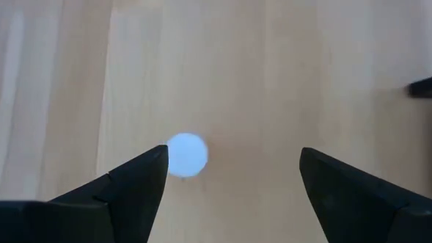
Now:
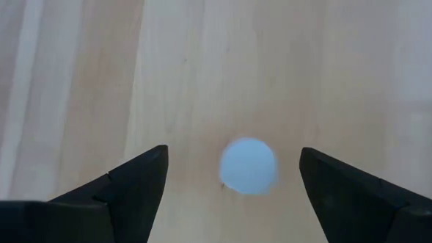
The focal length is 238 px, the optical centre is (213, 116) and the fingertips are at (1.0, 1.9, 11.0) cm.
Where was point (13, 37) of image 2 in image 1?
out of view
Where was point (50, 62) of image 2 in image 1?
[31, 88]
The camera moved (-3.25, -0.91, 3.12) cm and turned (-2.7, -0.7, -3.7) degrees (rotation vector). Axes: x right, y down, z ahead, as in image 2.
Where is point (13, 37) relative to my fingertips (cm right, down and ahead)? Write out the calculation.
Same point in image 1: out of view, so can't triangulate
Depth by eye ~ 18.3 cm
Right of the camera ~ -15.6 cm
Down from the camera ~ -6.2 cm
Offset = (right, down, depth) - fingertips = (-15.6, -6.2, 18.3) - (1.0, 1.9, 11.0) = (-16.6, -8.1, 7.3) cm
Between the fingers? no
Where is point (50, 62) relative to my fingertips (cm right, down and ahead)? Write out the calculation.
Same point in image 1: (31, 88)
Lens distortion: small, but the shift is too small to rely on once the turn is undone
Depth by eye ~ 18.1 cm
Right of the camera = (x - centre x) * depth / focal length = (50 - 213) * 18.1 / 238 = -12.4 cm
Down from the camera = (y - centre y) * depth / focal length = (62 - 116) * 18.1 / 238 = -4.1 cm
Offset = (right, down, depth) - fingertips = (-12.4, -4.1, 18.1) - (1.0, 1.9, 11.0) = (-13.4, -6.0, 7.1) cm
Between the fingers? no
